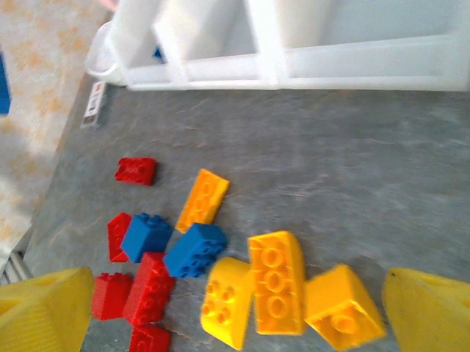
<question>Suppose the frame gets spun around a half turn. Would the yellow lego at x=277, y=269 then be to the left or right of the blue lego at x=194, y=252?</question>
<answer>Left</answer>
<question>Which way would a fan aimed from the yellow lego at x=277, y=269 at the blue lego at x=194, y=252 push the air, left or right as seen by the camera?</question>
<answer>Left</answer>
